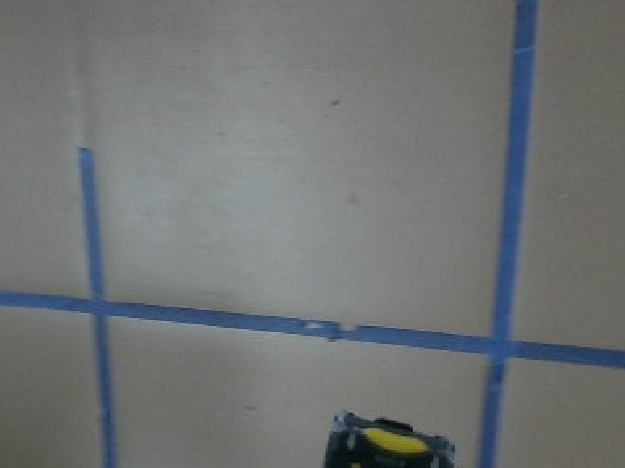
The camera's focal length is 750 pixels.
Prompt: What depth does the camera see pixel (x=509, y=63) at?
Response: Roughly 37.1 cm.

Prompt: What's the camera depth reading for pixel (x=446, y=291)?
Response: Estimated at 41.0 cm.

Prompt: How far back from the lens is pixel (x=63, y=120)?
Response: 44.8 cm, roughly.

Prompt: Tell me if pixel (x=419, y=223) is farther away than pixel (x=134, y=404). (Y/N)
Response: N

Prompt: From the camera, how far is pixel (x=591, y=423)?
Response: 40.7 cm, roughly.

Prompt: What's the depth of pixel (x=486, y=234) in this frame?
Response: 39.6 cm or so.

